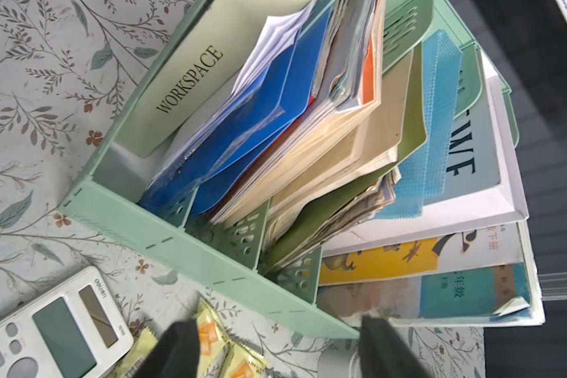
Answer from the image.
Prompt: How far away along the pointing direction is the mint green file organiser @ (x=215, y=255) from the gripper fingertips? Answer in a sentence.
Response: Counting only the direction the gripper points, the mint green file organiser @ (x=215, y=255) is ahead of the jaw tips by 0.162 m.

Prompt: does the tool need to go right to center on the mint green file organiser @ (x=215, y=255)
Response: nope

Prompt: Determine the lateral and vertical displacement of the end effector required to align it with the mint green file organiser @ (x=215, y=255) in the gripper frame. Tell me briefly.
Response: You'd move 0.051 m to the left and 0.130 m down.

